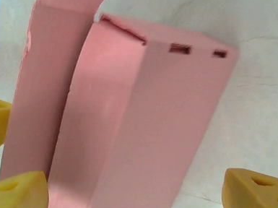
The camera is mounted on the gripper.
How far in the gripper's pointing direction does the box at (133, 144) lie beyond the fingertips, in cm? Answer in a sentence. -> The box at (133, 144) lies ahead of the gripper tips, along the gripper axis, by 6.2 cm.
